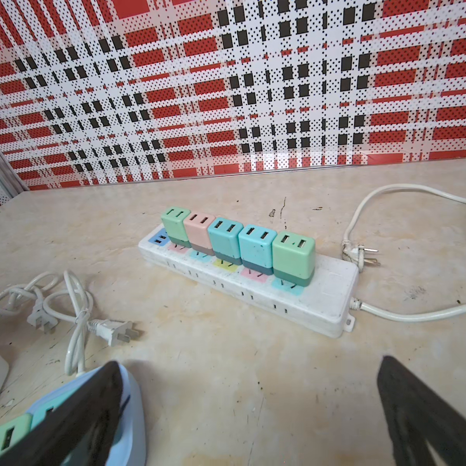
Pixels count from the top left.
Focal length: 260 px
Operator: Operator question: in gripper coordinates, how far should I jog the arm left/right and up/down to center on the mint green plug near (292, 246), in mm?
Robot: 46 millimeters right, 43 millimeters down
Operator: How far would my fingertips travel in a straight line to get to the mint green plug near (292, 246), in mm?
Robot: About 175 millimeters
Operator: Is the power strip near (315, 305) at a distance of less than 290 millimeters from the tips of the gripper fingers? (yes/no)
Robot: Yes
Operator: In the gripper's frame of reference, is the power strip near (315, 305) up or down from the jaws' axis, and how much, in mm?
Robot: 91 millimeters down
